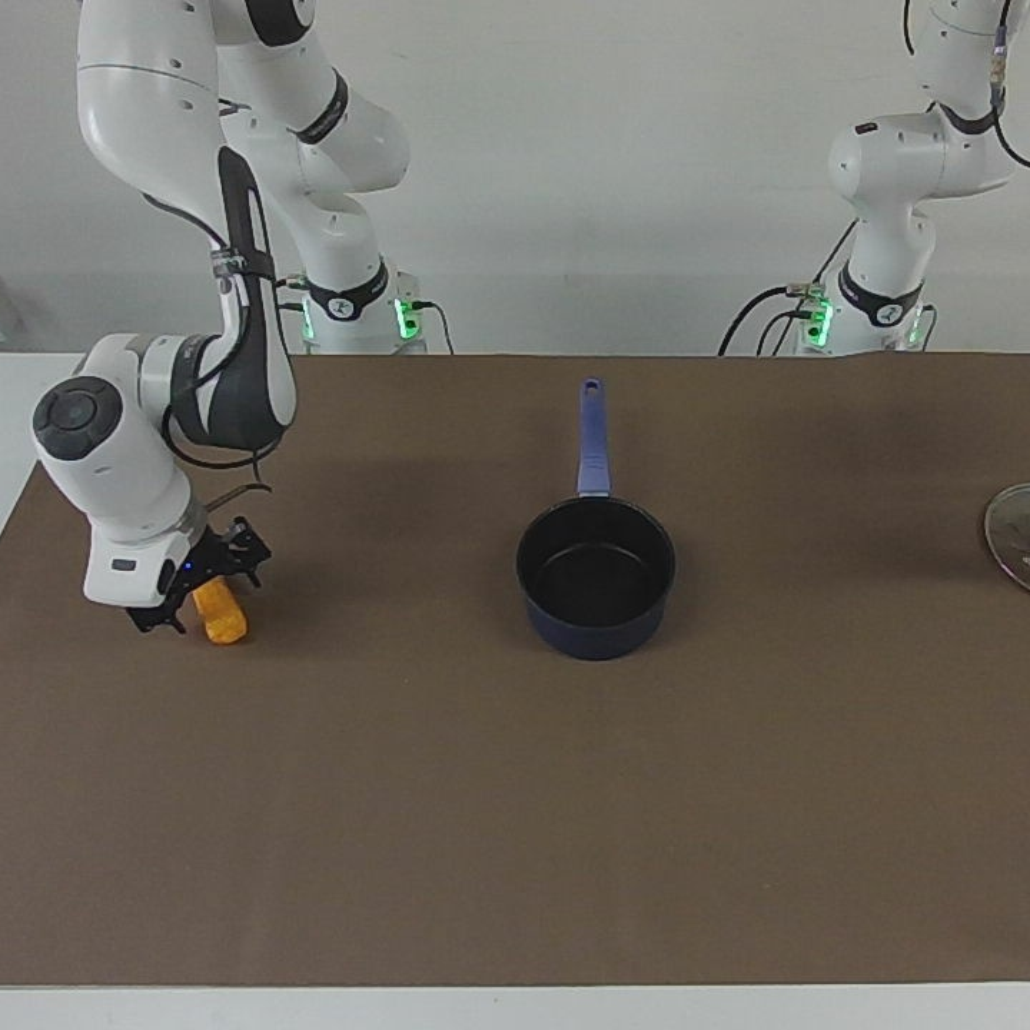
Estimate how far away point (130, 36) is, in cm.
70.5
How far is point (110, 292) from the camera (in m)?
1.93
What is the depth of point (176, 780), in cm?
87.8
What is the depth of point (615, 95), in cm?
160.3
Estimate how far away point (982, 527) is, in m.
1.07
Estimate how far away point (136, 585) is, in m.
0.77
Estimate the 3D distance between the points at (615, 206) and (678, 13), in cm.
38.7
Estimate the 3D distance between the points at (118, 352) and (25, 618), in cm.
41.6
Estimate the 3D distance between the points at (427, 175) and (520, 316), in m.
0.40
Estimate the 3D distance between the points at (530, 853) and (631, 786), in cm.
11.8
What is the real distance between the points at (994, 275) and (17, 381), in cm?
186.1
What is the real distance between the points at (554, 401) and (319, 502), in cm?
33.5
